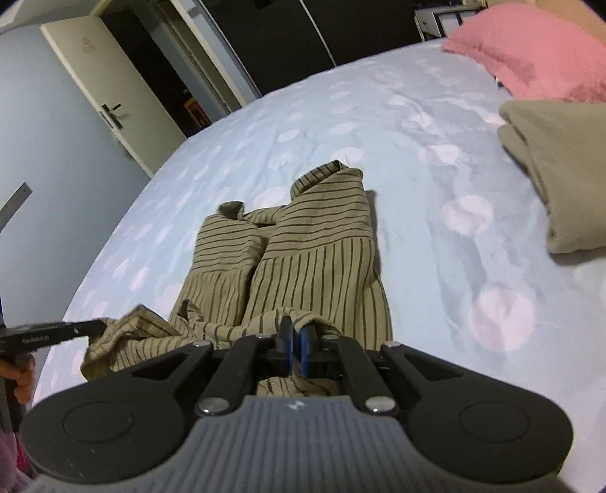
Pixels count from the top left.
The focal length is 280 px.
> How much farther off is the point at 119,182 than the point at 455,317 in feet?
4.8
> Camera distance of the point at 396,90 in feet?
2.1
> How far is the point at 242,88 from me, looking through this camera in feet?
6.3
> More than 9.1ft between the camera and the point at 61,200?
no
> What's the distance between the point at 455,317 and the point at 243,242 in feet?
1.0
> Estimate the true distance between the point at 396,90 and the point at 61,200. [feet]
6.2
